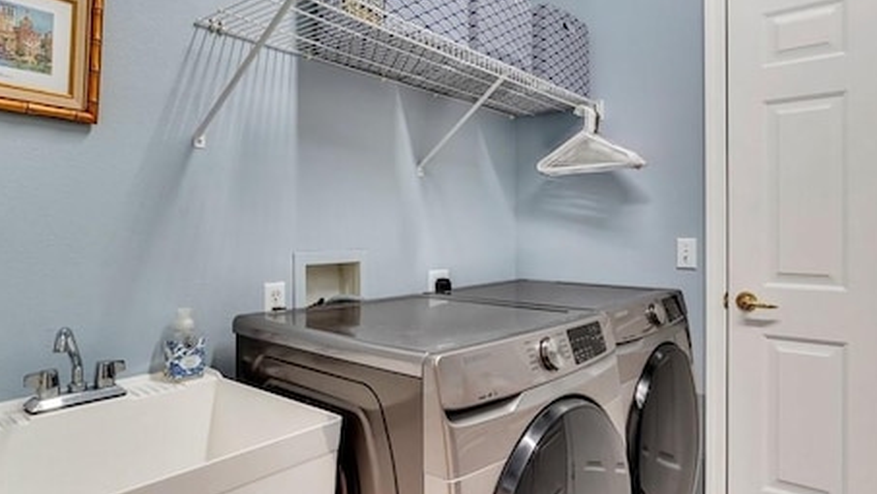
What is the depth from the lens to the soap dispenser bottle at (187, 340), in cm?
134.2
